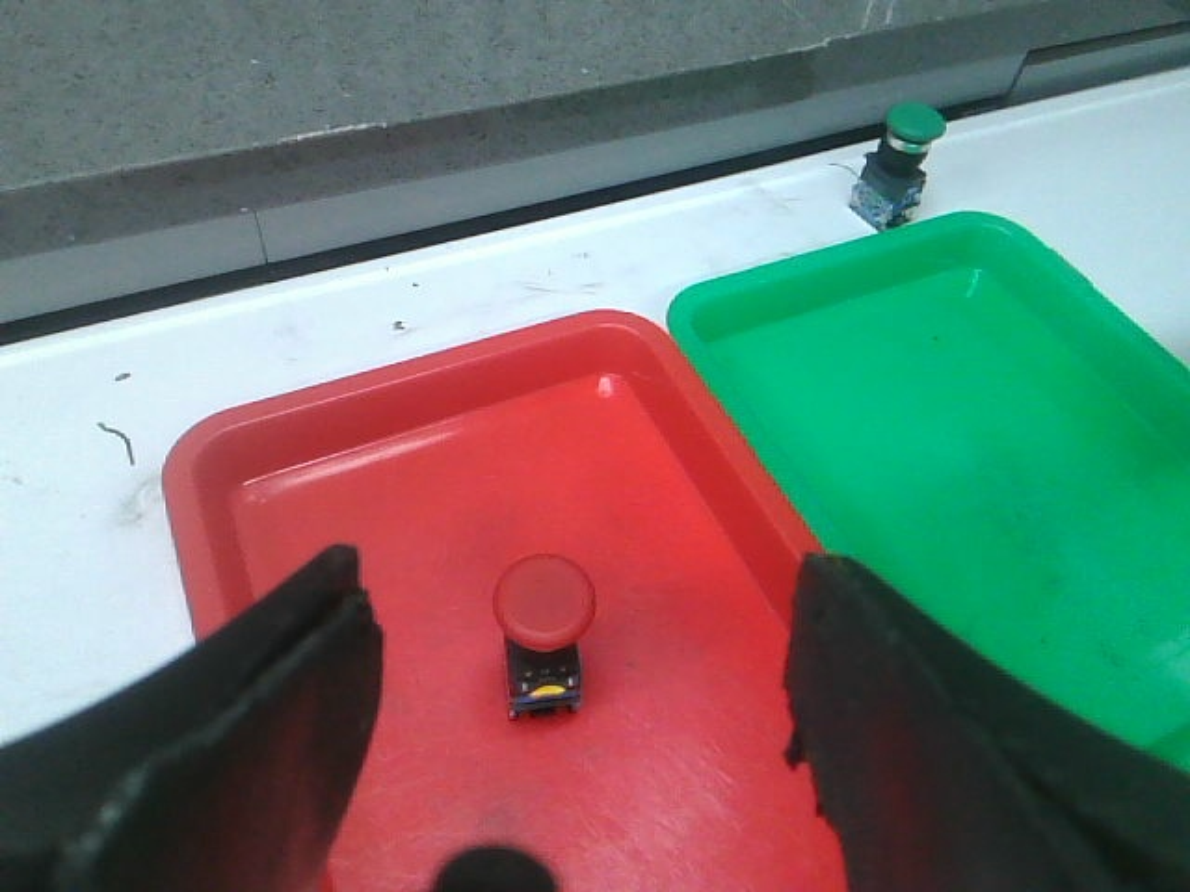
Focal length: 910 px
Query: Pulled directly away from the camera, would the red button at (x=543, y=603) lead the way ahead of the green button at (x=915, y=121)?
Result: no
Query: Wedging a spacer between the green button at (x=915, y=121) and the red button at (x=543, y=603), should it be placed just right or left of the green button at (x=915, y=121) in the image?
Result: left
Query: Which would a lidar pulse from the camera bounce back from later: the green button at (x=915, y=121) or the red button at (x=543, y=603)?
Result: the green button
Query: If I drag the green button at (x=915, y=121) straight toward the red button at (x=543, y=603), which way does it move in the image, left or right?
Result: left
